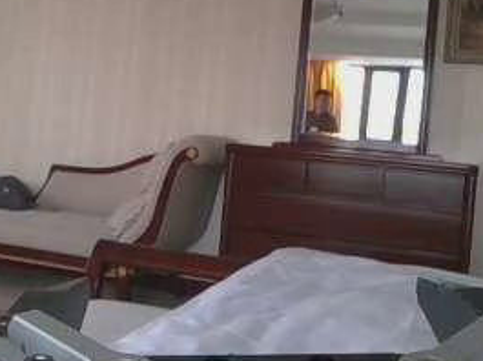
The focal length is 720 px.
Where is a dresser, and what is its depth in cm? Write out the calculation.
Location: (352, 201)
Edge pixels: (227, 199), (472, 213)
Size in the image = √((472 - 227)² + (213 - 199)²) = 245 px
True size ≈ 108.2 cm
Depth = focal length · true size / size in the image = 720 · 108.2 / 245 = 318.0 cm
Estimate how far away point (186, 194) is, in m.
3.274
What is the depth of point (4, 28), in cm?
418.2
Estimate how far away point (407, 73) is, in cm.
352.7
